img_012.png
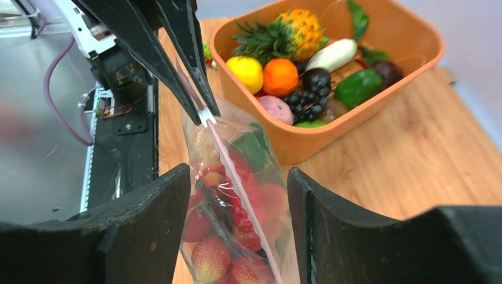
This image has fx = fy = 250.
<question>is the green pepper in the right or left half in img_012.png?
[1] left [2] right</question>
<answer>2</answer>
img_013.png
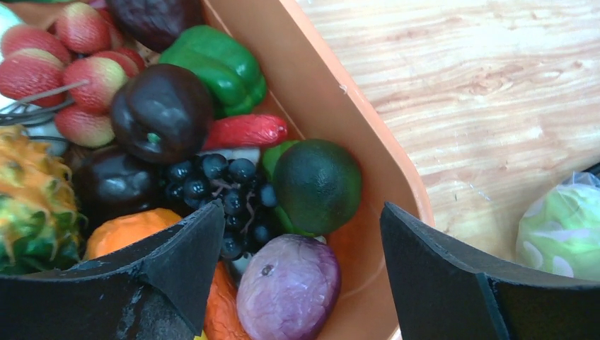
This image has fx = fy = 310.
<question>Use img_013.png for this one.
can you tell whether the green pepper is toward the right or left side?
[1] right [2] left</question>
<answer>2</answer>
